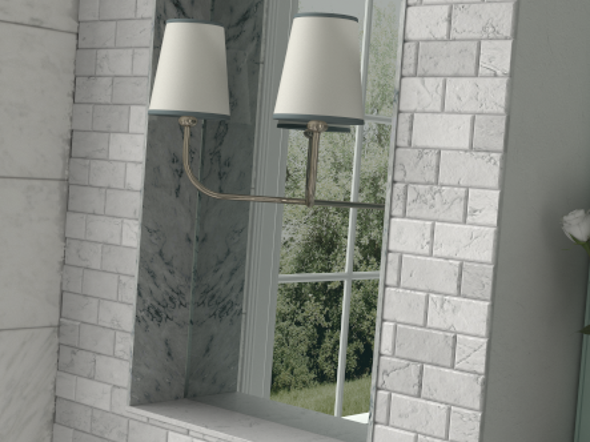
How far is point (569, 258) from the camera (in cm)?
236

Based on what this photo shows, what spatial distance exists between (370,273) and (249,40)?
64cm

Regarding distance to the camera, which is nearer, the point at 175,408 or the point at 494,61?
the point at 494,61

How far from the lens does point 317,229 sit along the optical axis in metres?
2.63

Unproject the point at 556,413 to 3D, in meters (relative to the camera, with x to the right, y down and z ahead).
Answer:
(0.51, 0.38, 2.37)

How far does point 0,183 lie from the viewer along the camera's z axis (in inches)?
108

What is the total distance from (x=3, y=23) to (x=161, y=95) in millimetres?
481

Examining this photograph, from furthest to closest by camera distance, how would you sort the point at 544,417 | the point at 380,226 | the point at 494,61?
the point at 380,226 > the point at 544,417 > the point at 494,61

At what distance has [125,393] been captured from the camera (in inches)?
109

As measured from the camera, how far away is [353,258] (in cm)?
257

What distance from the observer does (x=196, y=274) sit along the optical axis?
2874mm

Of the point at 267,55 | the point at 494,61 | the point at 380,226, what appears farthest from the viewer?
the point at 267,55

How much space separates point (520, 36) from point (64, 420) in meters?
1.49

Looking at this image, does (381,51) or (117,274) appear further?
(117,274)

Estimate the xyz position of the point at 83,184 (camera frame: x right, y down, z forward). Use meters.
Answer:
(-0.52, -0.09, 2.87)

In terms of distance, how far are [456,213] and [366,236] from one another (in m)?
0.38

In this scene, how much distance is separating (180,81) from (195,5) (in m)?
0.37

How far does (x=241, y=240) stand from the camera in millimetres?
2778

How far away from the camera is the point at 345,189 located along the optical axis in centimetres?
258

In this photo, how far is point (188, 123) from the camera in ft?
8.44

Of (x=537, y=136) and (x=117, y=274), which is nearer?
(x=537, y=136)

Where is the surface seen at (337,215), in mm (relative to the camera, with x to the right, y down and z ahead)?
(92, -13, 2596)

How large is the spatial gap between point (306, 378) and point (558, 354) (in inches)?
22.7
